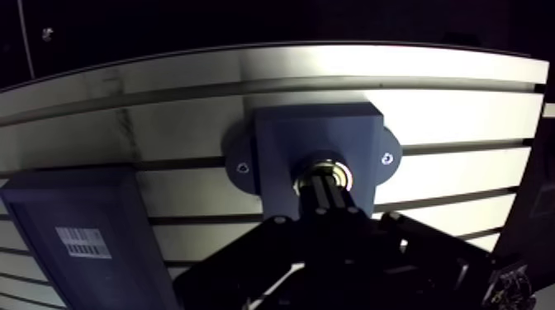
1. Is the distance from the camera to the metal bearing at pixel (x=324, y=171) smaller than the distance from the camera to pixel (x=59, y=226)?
Yes
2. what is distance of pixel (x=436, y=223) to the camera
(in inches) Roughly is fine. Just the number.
10
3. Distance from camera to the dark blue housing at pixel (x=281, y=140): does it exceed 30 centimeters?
No
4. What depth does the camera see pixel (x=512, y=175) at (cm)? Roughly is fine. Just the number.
22
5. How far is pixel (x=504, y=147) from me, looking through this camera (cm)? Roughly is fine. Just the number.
21
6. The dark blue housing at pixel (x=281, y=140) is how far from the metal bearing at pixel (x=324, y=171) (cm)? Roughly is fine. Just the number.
3
